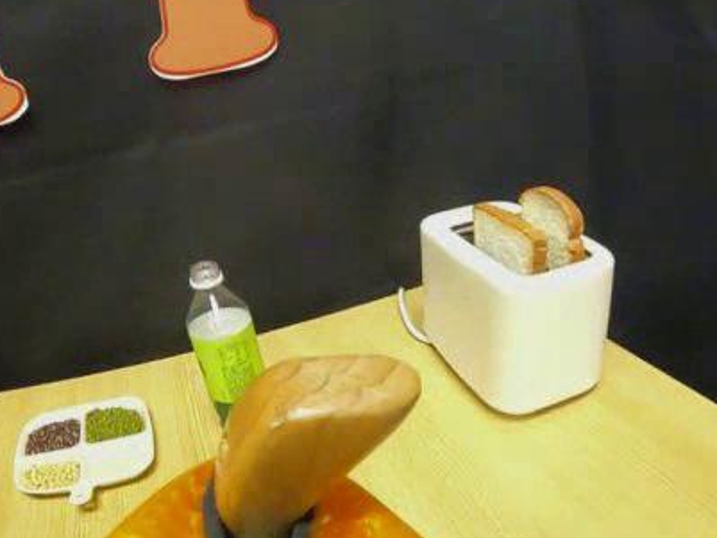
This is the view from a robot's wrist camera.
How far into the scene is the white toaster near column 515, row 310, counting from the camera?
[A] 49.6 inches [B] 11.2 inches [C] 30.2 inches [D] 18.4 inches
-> D
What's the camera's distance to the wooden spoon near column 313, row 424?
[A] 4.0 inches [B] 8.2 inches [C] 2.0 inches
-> A
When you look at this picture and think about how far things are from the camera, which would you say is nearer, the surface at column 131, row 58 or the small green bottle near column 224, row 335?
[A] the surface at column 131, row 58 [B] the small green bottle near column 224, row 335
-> B
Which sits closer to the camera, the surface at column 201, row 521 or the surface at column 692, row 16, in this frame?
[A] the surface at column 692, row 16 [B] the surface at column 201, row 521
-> B
